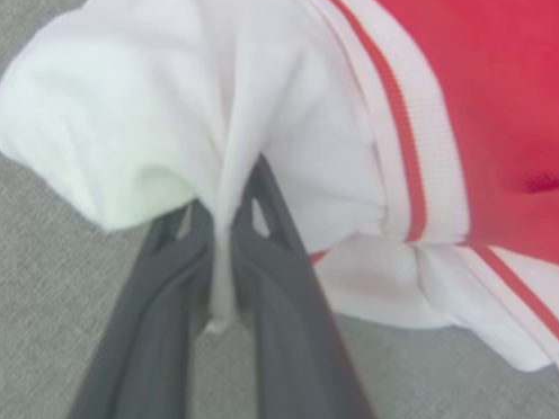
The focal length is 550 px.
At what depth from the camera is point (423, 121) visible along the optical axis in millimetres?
118

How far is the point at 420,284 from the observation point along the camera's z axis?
0.550ft

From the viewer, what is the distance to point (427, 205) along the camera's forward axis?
0.123m

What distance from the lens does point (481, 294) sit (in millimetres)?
165

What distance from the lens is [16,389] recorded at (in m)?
0.209

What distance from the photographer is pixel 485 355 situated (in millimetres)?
198

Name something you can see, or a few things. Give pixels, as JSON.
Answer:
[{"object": "white sleeve fabric", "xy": [162, 108]}]

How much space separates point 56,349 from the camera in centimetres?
20.9

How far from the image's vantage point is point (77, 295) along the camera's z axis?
0.691 feet
